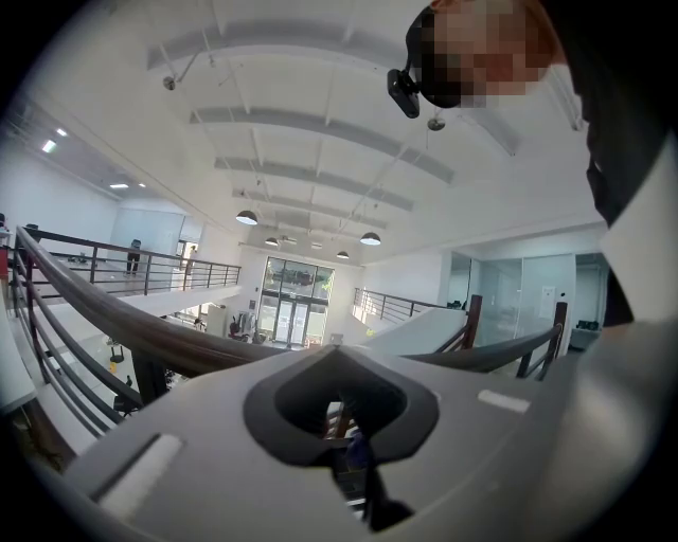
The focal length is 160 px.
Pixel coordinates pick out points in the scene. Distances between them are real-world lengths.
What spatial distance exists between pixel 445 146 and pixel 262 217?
5.821 metres

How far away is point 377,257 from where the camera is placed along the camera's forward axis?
5.457m

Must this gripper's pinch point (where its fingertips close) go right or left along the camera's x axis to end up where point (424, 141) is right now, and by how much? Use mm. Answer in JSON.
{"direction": "right", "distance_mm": 1424}

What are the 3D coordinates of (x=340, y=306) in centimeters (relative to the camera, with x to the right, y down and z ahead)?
(20.9, 160.5, 688.7)

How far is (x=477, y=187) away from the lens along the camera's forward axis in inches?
81.56

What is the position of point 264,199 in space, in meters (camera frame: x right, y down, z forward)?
(-2.168, -2.137, 4.439)

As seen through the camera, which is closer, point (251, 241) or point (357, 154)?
point (357, 154)

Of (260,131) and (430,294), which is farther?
(430,294)

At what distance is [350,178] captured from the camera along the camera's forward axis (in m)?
3.396

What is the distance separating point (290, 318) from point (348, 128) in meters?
6.746

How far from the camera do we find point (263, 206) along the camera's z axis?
5.022 m

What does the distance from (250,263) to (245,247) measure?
0.717 meters

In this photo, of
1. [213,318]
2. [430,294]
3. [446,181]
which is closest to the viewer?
[446,181]

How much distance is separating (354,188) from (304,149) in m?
1.412

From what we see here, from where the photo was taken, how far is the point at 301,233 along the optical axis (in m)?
6.519

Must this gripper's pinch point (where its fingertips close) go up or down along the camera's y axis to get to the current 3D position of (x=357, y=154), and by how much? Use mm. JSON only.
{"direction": "up", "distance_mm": 2223}

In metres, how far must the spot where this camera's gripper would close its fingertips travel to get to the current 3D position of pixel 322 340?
7.494

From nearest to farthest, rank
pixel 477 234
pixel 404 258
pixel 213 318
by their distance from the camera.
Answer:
pixel 477 234 < pixel 404 258 < pixel 213 318

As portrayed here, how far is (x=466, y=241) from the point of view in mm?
2292

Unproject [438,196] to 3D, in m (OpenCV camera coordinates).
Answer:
(2.247, -1.617, 3.019)

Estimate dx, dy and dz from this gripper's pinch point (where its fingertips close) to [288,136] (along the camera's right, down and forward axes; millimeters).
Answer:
(-861, -2486, 2260)

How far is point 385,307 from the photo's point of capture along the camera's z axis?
183.83 inches

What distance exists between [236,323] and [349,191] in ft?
22.203

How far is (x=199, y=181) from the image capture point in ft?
9.254

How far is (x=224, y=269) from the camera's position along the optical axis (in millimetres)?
5234

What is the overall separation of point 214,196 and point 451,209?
570.6 centimetres
